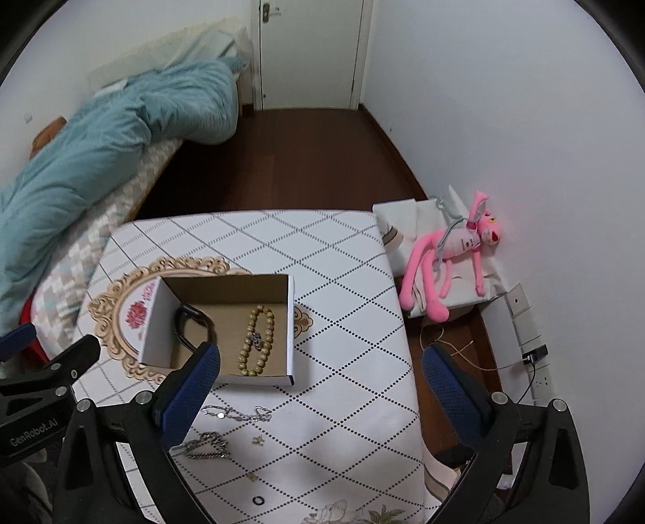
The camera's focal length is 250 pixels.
Q1. Quick one: depth of the pink plush toy at (x=460, y=241)? (Unit: inches) Answer in a sentence.
A1. Measured from the camera, the pink plush toy at (x=460, y=241) is 26.5 in away.

Q2. From the camera, how far is the point at (x=427, y=298)? (Unit: inches) Answer in a sentence.
A2. From the look of it, the point at (x=427, y=298) is 24.0 in from the camera.

Q3. Range to the point at (x=306, y=183)? (Unit: inches) Answer in a sentence.
A3. From the look of it, the point at (x=306, y=183) is 47.4 in from the camera.

Q4. Estimate how far the point at (x=288, y=121) lies from the pink plush toy at (x=460, y=241) in the physical scene. (Unit: inches) Answer in a sentence.
A4. The 3D distance between the pink plush toy at (x=460, y=241) and the point at (x=288, y=121) comes to 63.7 in.

Q5. Say how much deeper the point at (x=215, y=131) sits than the point at (x=317, y=243). (Unit: inches) Answer in a sentence.
A5. The difference in camera distance, the point at (x=215, y=131) minus the point at (x=317, y=243), is 19.0 in.

Q6. what depth is the point at (x=223, y=173) at
(Unit: inches) Answer in a sentence.
A6. The distance between the camera and the point at (x=223, y=173) comes out to 48.3 in.

Q7. Does the point at (x=288, y=121) appear closer to the camera than the point at (x=256, y=198) in this picture? (Y/N)
A7. N

Q8. Determine the distance from the point at (x=223, y=173) to the point at (x=215, y=131). (Unit: inches) Answer in a sentence.
A8. As the crow flies, the point at (x=223, y=173) to the point at (x=215, y=131) is 13.8 in.

